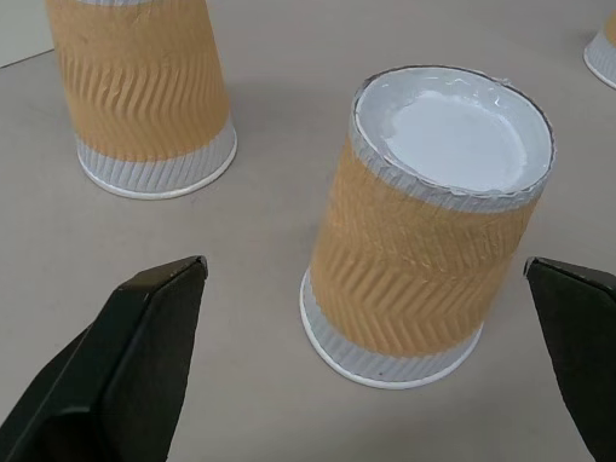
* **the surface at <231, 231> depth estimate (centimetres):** 20.4
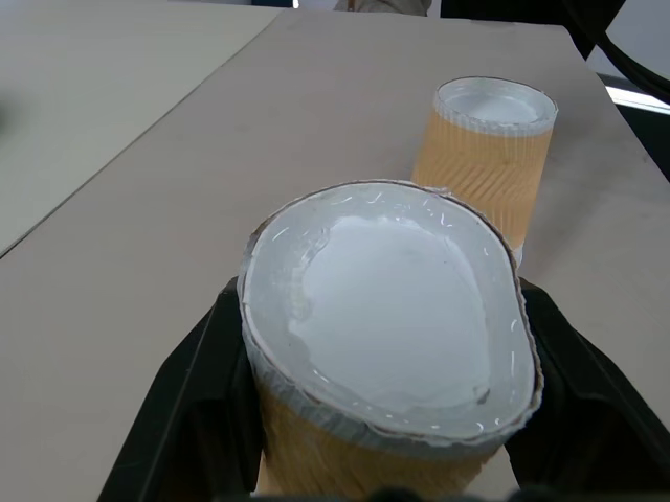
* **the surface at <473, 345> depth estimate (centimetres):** 6.5
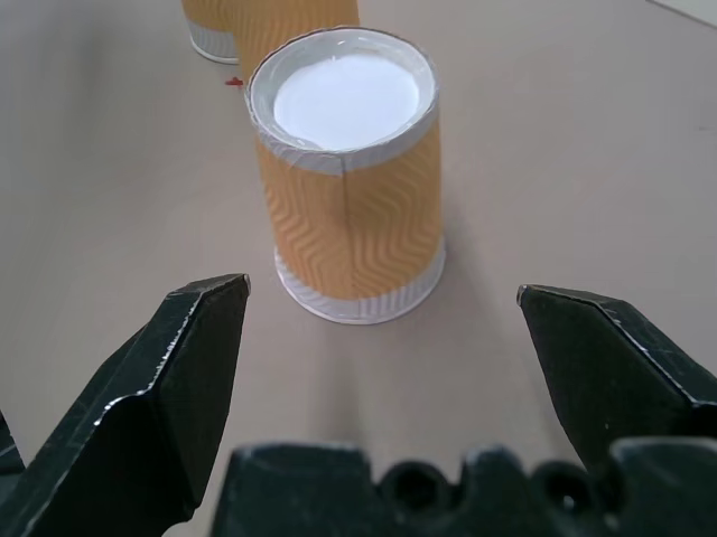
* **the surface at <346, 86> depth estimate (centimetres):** 12.9
